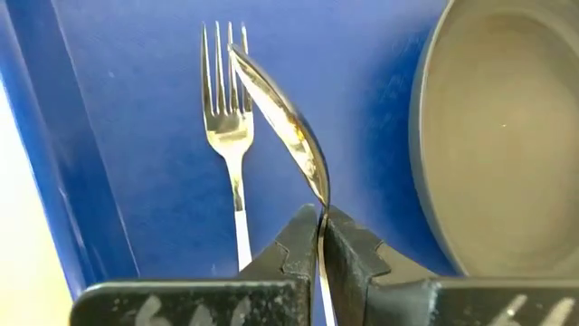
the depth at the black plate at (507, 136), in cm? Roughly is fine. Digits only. 23
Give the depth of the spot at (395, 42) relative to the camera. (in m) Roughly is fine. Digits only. 0.21
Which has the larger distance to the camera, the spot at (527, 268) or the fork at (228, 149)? spot at (527, 268)
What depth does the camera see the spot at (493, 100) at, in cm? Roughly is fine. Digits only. 23
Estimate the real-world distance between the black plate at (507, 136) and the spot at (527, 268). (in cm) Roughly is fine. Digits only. 10
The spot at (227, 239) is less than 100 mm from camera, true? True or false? false
